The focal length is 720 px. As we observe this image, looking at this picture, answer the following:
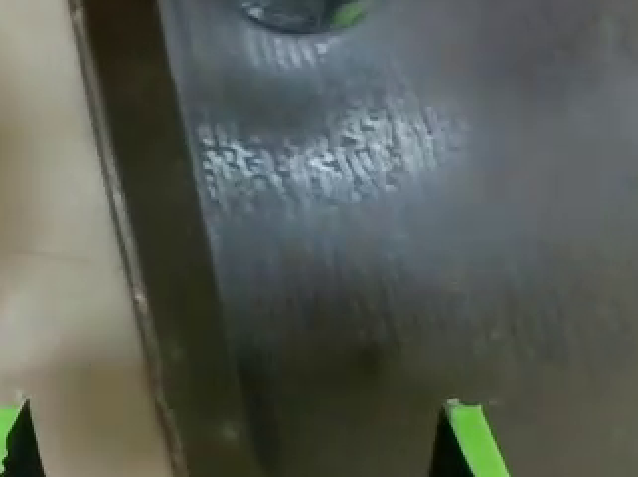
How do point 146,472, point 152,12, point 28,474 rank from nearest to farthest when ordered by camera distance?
point 28,474 < point 152,12 < point 146,472

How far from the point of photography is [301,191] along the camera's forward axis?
0.191 m

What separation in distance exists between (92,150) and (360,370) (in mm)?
96

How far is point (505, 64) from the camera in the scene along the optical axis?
0.195 metres

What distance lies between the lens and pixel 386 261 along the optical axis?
0.646 feet

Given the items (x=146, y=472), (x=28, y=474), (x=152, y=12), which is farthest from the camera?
(x=146, y=472)

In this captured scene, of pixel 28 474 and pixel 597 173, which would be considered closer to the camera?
pixel 28 474

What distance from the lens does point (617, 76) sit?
0.655ft

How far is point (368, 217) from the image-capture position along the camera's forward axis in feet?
0.639

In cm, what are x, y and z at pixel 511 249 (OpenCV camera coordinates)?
(5.5, 0.3, 20.1)

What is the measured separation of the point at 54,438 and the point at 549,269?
0.500 feet

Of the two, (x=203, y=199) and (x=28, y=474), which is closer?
(x=28, y=474)

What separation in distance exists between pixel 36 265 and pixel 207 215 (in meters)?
0.051

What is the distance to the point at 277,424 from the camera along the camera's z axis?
20.0 centimetres

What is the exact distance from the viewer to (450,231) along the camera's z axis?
0.650 feet

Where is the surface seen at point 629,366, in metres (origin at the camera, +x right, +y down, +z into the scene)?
(0.099, 0.040, 0.212)

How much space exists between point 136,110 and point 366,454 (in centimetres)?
11.6

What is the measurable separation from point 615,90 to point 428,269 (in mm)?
78

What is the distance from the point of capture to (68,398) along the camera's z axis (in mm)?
195

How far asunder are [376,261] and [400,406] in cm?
4.3

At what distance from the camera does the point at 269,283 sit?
194mm

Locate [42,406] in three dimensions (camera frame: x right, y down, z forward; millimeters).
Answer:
(-79, 49, 194)
